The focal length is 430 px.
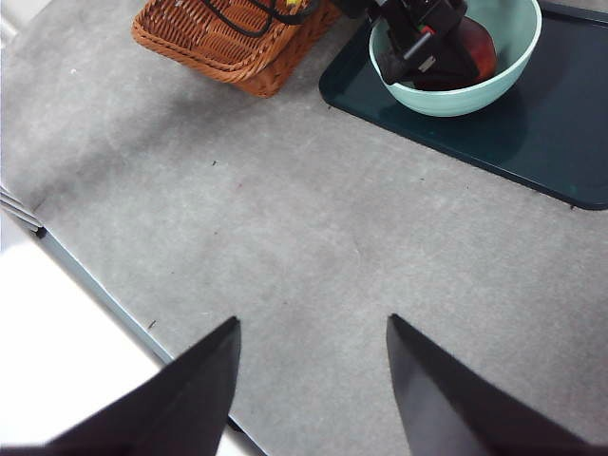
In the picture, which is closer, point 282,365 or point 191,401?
point 191,401

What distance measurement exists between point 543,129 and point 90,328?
1.322 ft

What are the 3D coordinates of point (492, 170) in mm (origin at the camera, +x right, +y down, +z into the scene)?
(133, -42, 317)

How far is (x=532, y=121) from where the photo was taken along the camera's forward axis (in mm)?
323

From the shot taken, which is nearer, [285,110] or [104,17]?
[285,110]

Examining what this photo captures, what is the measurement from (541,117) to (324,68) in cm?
20.2

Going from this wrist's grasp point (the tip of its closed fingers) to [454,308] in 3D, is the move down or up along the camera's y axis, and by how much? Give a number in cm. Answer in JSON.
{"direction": "down", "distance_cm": 2.5}

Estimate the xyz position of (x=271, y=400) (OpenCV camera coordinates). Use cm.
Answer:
(-2.8, 12.1, 29.9)

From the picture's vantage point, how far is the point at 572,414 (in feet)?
0.80

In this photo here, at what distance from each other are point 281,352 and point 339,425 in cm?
6.3

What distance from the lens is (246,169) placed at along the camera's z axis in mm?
396

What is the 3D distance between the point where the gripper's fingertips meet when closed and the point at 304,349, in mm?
192

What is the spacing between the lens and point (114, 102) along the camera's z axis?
1.660 feet

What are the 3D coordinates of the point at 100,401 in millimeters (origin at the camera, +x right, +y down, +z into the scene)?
(-168, 139, 343)

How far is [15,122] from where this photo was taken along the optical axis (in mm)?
555

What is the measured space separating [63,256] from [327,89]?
1.009ft

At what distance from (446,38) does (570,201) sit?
0.14 m

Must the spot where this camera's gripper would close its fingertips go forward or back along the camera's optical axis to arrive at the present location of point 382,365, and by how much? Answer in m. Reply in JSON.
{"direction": "forward", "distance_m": 0.163}

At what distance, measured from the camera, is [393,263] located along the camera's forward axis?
1.026ft

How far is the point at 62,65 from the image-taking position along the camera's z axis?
57.9cm

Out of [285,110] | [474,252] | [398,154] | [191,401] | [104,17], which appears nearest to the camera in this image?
[191,401]

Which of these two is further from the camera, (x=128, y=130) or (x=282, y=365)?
(x=128, y=130)

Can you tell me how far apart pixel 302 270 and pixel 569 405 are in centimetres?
19.0

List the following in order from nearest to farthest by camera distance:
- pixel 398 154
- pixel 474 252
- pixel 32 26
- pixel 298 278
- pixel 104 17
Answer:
pixel 474 252
pixel 298 278
pixel 398 154
pixel 104 17
pixel 32 26

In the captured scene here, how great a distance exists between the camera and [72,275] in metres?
0.41

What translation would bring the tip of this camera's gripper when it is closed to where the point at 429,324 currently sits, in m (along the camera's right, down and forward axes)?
(0.078, 0.036, 0.164)

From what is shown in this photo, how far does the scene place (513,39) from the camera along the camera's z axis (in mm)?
323
